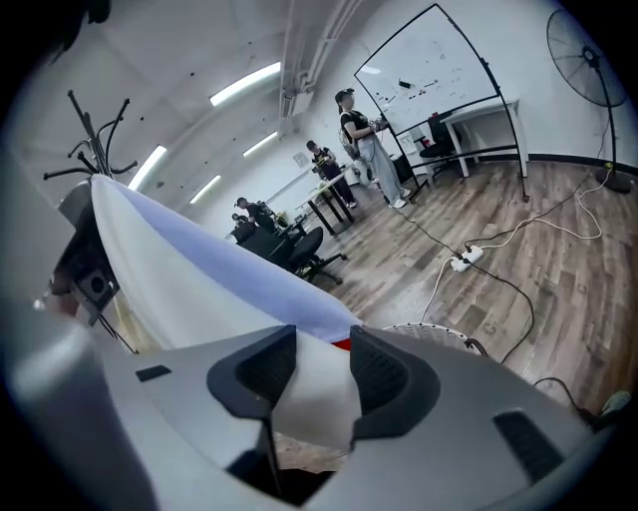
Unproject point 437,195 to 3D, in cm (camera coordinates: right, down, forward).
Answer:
(135.2, -70.3, 150.3)

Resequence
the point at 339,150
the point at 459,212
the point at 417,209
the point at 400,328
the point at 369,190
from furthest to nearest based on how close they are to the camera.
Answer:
the point at 339,150 > the point at 369,190 > the point at 417,209 > the point at 459,212 > the point at 400,328

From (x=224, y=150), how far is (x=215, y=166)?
0.652m

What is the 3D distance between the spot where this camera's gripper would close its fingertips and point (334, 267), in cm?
163.5

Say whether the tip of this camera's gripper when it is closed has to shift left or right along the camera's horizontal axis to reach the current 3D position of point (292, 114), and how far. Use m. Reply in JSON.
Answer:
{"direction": "left", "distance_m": 0.881}

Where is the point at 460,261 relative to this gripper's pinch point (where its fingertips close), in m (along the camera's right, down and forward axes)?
(0.851, -0.001, 0.648)

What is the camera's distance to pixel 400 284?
99.5 centimetres

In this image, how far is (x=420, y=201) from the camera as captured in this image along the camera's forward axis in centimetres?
165.3

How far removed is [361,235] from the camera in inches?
76.76

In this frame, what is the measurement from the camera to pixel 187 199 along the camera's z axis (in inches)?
155.75

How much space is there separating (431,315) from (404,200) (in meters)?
1.739

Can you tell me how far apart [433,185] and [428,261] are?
4.897 feet

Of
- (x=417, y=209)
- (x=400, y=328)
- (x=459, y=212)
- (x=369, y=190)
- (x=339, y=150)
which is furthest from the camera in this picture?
(x=339, y=150)

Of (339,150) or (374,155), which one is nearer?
(374,155)

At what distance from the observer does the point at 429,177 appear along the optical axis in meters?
1.989

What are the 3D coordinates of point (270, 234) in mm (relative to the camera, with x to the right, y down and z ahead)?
(-649, -237, 1758)

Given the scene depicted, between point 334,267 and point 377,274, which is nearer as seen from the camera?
point 377,274

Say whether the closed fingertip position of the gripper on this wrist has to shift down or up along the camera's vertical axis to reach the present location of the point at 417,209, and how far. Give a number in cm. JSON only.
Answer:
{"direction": "up", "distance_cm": 57.1}

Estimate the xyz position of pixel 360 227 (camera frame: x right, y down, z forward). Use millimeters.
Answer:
(525, -388, 2158)

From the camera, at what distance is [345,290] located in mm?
1315

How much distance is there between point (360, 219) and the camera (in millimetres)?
2398

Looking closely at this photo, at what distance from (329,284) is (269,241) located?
0.832 m

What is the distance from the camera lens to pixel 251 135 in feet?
12.296

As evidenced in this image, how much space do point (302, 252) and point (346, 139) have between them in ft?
4.924

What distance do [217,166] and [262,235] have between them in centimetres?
431.8

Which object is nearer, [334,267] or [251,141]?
[334,267]

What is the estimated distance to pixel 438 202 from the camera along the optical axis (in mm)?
1404
